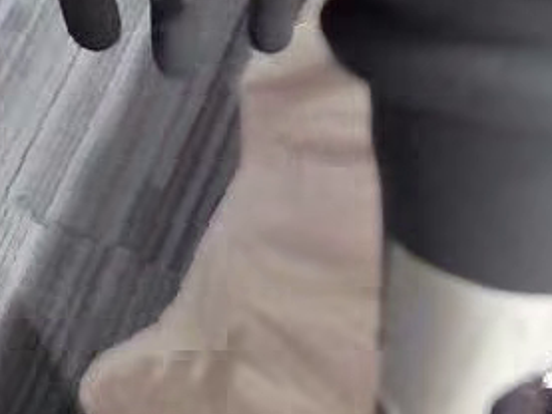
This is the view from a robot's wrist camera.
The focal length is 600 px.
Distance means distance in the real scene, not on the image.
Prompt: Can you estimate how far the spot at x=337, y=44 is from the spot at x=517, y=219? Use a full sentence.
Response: Taking depth into account, the spot at x=517, y=219 and the spot at x=337, y=44 are 2.8 cm apart.

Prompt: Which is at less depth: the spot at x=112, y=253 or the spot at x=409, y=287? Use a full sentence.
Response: Depth-wise, of the spot at x=112, y=253 and the spot at x=409, y=287, the nearer is the spot at x=409, y=287.

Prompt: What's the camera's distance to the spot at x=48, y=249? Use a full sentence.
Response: The z-distance from the camera to the spot at x=48, y=249 is 68.4 cm.

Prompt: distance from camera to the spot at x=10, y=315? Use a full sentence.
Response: Along the camera's viewing axis, the spot at x=10, y=315 is 67.0 cm out.

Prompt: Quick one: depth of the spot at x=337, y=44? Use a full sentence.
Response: The distance from the camera to the spot at x=337, y=44 is 6.9 cm.

